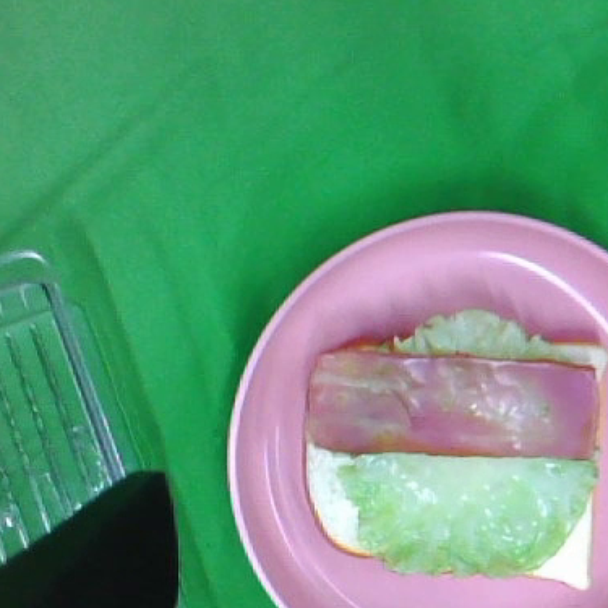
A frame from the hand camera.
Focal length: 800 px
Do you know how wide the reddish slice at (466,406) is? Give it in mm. 42 millimetres.
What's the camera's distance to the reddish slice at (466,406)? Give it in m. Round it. 0.35 metres.
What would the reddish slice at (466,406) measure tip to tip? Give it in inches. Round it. 5 inches.
